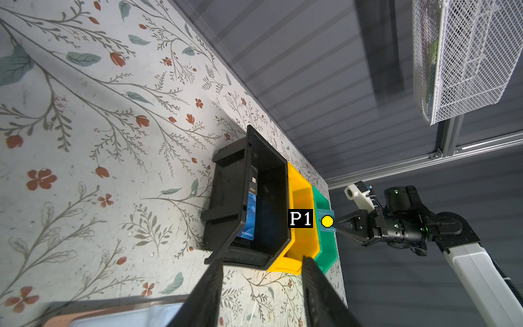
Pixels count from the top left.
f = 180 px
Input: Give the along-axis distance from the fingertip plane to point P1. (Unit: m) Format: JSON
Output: {"result_m": 0.278}
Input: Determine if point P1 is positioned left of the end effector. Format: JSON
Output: {"result": false}
